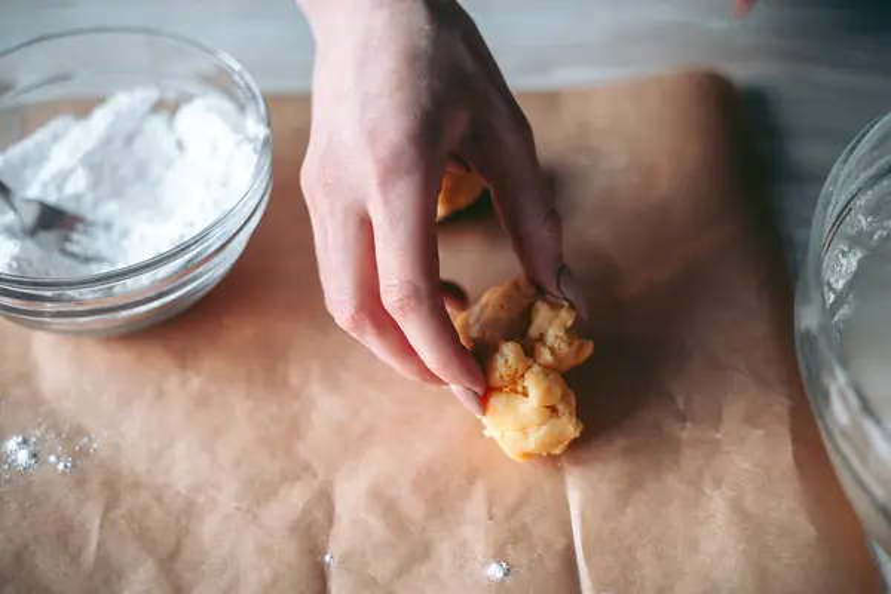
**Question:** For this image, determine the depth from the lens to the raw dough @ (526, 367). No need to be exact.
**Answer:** I'd estimate 0.41m.

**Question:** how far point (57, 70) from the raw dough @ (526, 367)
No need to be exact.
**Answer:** That's roughly 0.21m.

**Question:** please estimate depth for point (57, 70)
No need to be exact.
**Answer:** 0.49m, roughly.

